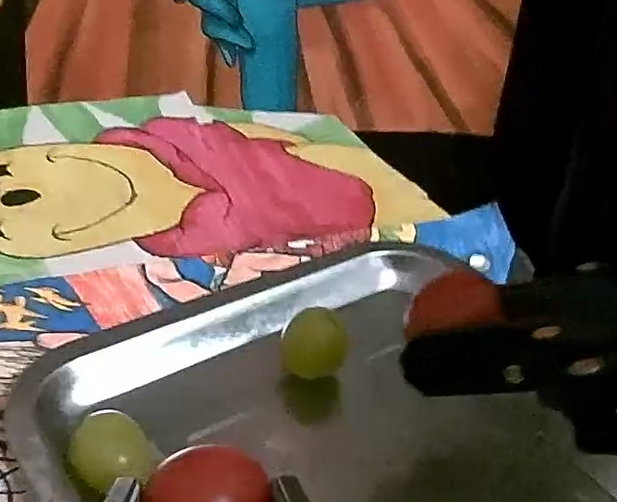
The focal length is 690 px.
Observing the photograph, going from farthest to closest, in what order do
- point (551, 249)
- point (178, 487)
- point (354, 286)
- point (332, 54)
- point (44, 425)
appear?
1. point (551, 249)
2. point (332, 54)
3. point (354, 286)
4. point (44, 425)
5. point (178, 487)

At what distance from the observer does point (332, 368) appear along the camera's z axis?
0.812ft

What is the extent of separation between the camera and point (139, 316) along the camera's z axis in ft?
0.899

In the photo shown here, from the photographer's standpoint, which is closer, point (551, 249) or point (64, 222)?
point (64, 222)

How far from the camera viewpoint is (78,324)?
0.264 metres

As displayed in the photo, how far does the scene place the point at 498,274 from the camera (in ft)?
1.075

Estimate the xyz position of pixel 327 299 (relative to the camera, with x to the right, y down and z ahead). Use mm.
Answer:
(8, 20, 290)

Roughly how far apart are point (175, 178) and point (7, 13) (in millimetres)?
372

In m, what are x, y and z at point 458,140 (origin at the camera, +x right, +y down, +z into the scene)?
(0.201, -0.147, 0.895)

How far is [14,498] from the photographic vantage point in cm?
18.6

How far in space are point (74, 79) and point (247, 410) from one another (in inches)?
22.14

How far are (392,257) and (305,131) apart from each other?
0.767 ft

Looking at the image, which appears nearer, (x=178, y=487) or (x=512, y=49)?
(x=178, y=487)

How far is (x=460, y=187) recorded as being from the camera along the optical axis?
933 mm

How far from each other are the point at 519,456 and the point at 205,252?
176 millimetres

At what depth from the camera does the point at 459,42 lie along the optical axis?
82.2 cm

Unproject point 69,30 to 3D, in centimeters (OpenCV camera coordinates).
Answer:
(-24.0, -23.5, 66.2)

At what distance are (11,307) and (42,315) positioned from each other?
0.014 meters

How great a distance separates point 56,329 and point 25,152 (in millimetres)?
206

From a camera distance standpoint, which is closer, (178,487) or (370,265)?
(178,487)

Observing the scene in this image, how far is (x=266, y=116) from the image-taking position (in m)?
0.534

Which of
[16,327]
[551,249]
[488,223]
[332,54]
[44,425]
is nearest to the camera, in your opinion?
[44,425]

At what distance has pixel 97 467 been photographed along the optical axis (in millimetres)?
185
